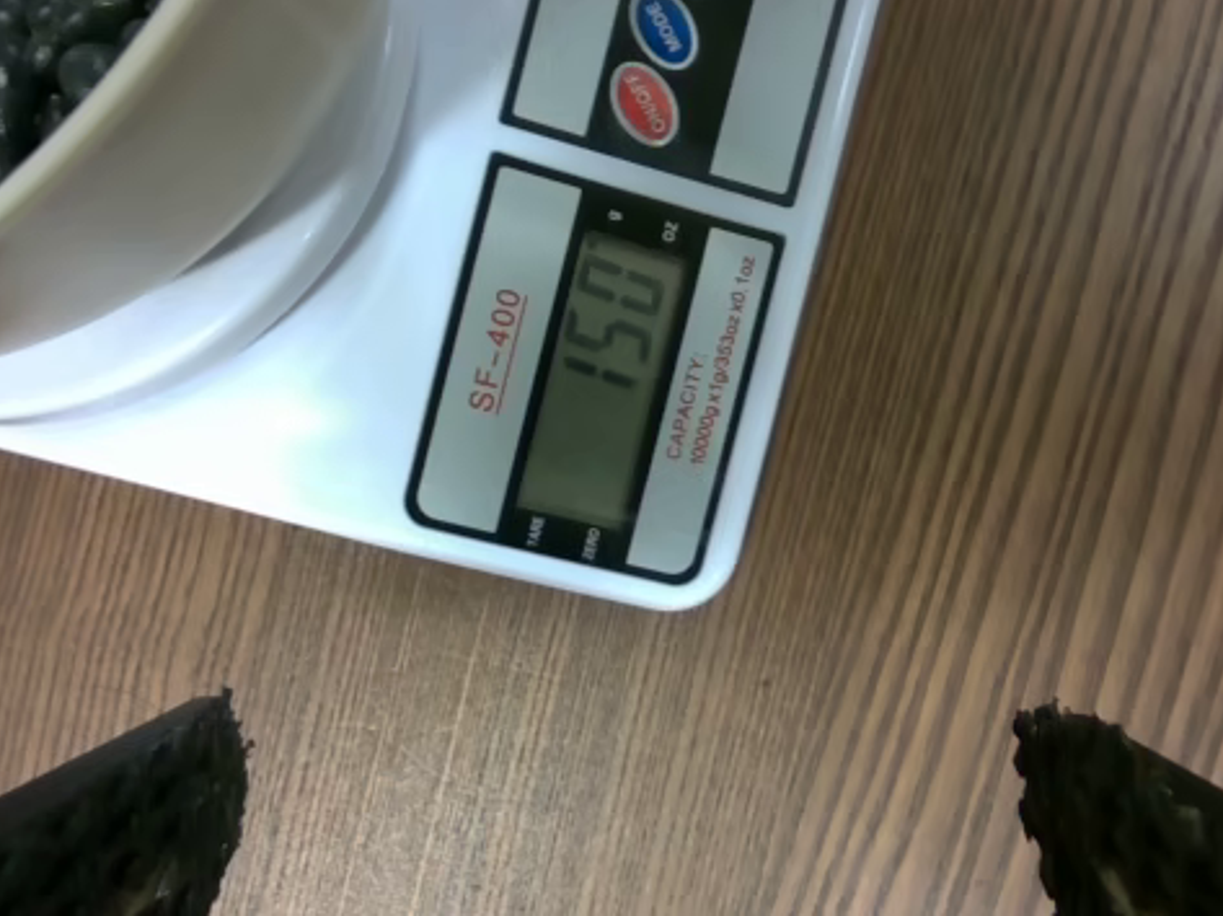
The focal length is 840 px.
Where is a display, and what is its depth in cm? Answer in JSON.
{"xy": [627, 278], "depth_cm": 15.3}
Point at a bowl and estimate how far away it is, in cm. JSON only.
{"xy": [166, 156], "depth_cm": 8.0}
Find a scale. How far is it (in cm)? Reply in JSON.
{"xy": [453, 373], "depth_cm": 15.1}
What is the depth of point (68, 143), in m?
0.068
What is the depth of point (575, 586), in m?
0.155
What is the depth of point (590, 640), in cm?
17.4
